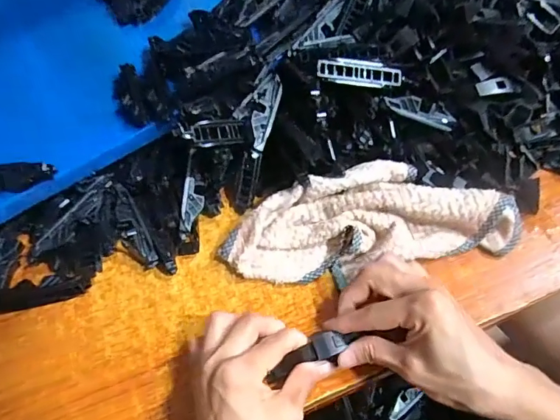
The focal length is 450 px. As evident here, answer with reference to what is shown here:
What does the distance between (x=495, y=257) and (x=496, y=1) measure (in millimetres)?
241

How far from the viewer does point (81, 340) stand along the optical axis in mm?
351

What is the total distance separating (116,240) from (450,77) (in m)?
0.33

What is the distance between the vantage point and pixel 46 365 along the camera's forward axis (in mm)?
338

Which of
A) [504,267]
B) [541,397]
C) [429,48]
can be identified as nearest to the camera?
[541,397]

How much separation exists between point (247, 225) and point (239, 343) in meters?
0.11

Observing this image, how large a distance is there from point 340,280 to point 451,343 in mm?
105

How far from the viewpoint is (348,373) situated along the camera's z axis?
0.33 m

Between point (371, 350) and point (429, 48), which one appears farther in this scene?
point (429, 48)

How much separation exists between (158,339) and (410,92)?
0.977ft

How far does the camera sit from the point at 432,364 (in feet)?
0.90

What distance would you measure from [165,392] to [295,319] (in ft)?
0.36

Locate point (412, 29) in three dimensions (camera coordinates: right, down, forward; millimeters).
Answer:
(117, -160, 399)

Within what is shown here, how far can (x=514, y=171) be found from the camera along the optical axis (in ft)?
1.24

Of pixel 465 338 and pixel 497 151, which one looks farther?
pixel 497 151

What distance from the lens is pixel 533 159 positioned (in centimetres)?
39.3

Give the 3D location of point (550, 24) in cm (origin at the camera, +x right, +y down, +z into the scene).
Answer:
(24.2, -16.6, 40.4)

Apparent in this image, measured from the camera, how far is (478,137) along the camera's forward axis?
385mm

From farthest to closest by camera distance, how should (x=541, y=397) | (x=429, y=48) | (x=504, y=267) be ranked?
(x=429, y=48), (x=504, y=267), (x=541, y=397)

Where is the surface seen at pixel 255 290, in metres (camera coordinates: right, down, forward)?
(-0.020, 0.065, 0.365)

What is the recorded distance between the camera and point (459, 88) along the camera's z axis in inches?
15.86

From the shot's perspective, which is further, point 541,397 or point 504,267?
point 504,267

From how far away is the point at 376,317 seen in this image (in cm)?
30.1
